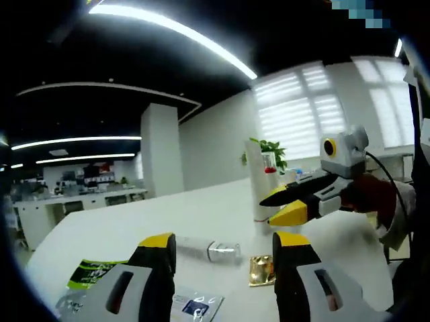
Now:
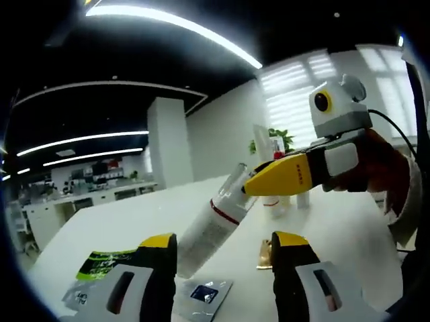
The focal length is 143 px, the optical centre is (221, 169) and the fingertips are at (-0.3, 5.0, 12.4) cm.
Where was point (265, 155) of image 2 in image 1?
[256, 171]
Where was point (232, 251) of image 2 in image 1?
[223, 268]
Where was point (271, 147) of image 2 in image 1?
[262, 163]
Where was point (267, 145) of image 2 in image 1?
[259, 162]
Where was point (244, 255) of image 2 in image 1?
[235, 273]
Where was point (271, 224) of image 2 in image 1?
[261, 239]
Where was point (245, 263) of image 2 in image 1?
[236, 281]
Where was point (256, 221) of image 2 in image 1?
[247, 236]
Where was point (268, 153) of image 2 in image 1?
[259, 169]
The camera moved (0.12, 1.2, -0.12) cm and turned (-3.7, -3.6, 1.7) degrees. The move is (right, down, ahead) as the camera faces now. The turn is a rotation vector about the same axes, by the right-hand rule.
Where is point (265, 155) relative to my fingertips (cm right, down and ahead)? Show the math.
Match in image 1: (256, 171)
Lens distortion: small
With the camera's turn undone = (256, 171) rotated by (3.7, 3.6, -1.7) degrees = (266, 161)
Disparity in y = 161 - 155 = 6 px, too small to triangulate
Depth by eye ~ 25.1 cm
Right of the camera ~ 7.9 cm
Down from the camera ~ -2.6 cm
From the fingertips = (right, down, depth) - fingertips = (7.9, -2.6, 25.1) - (-0.3, 5.0, 12.4) = (8.2, -7.6, 12.7) cm
Between the fingers? no
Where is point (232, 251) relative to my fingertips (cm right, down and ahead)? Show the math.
Match in image 1: (223, 268)
Lens distortion: too large to triangulate
Depth by eye ~ 17.8 cm
Right of the camera ~ 1.6 cm
Down from the camera ~ 11.6 cm
From the fingertips = (right, down, depth) - fingertips = (1.6, 11.6, 17.8) - (-0.3, 5.0, 12.4) = (1.9, 6.6, 5.4) cm
Between the fingers? no
